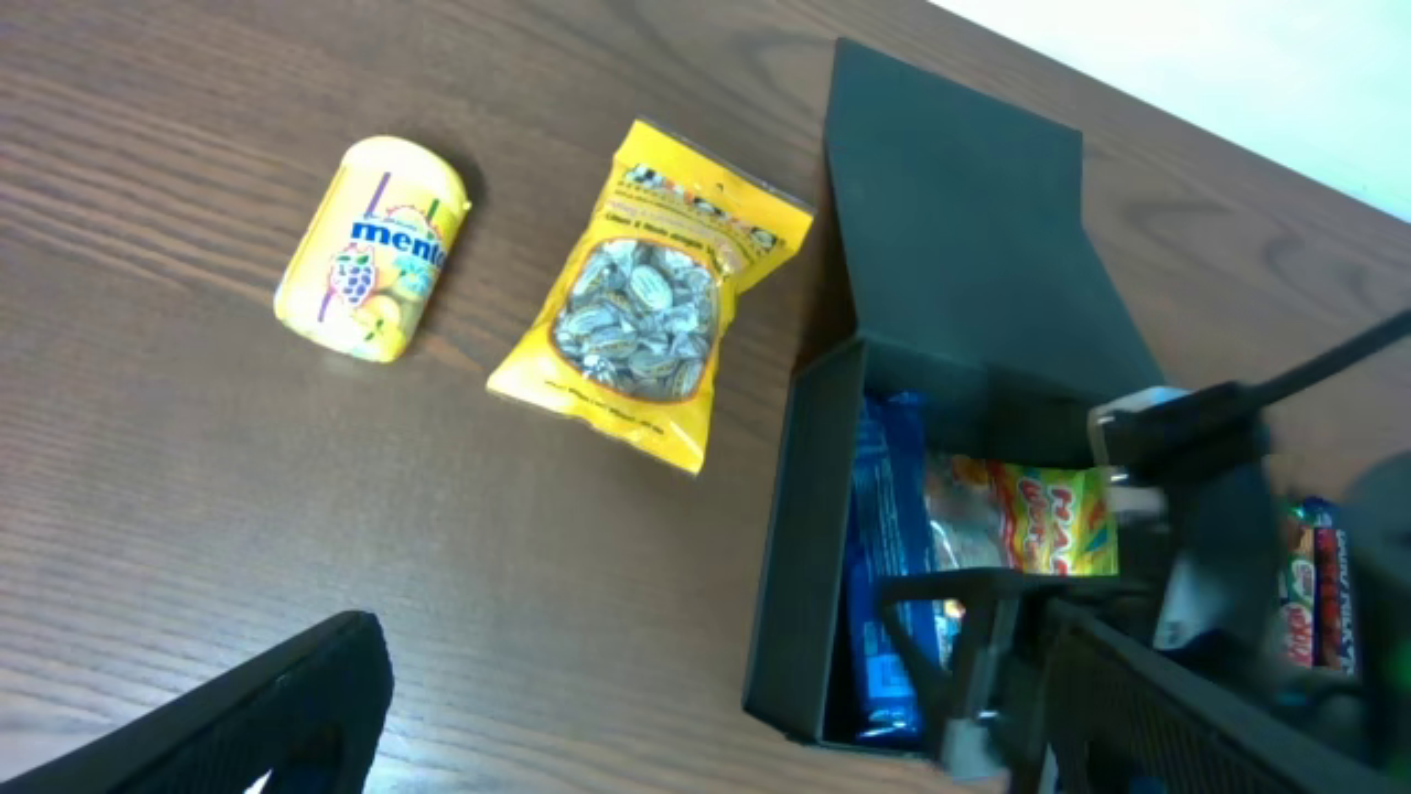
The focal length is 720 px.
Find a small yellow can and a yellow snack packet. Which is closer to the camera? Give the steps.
Small yellow can: pixel (369, 256), depth ≈ 30.1 cm
Yellow snack packet: pixel (693, 232), depth ≈ 36.4 cm
Depths: 30.1 < 36.4
Answer: small yellow can
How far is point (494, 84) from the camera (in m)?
0.40
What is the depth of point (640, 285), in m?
0.36
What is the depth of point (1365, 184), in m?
0.60
